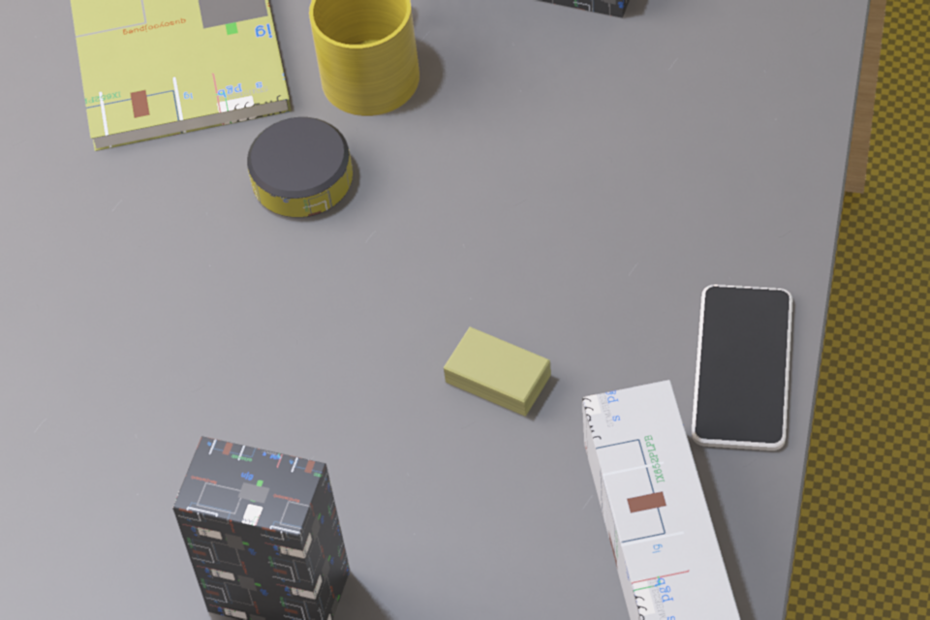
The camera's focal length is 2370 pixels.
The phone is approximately 0.07 m in width.
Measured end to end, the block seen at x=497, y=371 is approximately 0.07 m.
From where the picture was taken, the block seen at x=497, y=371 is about 1.83 m away.
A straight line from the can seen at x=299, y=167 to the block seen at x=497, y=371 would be 0.26 m long.
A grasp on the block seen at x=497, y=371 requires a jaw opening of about 0.05 m.
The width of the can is 0.08 m.
